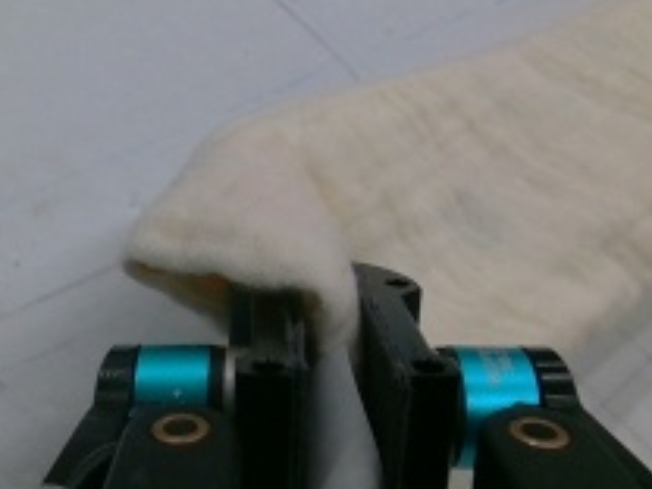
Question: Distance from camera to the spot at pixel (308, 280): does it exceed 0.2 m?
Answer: no

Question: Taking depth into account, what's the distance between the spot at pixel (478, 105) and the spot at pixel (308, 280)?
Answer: about 0.107 m

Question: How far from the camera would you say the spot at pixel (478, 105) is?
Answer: about 0.185 m

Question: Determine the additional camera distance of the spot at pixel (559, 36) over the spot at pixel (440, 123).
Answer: about 0.033 m

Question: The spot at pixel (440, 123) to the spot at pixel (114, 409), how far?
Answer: about 0.124 m

